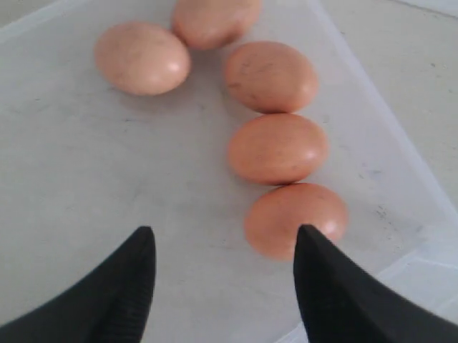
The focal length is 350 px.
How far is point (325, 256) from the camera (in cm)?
9.4
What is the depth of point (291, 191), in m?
0.19
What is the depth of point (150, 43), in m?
0.20
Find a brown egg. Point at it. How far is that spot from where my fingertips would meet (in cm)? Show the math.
Where the fingertips would meet: pixel (226, 250), depth ≈ 12.0 cm
Brown egg: pixel (140, 56), depth ≈ 19.7 cm
Forward = object depth − fingertip depth = 19.7 − 12.0 = 7.7 cm
Right of the fingertips ≈ -4.8 cm
Down from the fingertips ≈ -8.7 cm
Straight-line distance = √(forward² + right² + down²) = √(7.7² + (-4.8)² + (-8.7)²) = 12.6 cm
